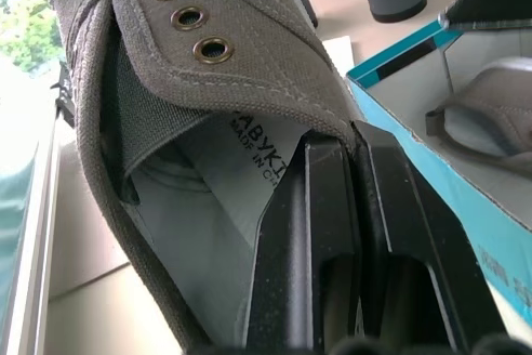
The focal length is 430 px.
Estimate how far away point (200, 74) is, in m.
0.082
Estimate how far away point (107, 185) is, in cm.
8.3
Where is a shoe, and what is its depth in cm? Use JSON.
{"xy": [202, 69], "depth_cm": 8.3}
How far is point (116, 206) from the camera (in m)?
0.085
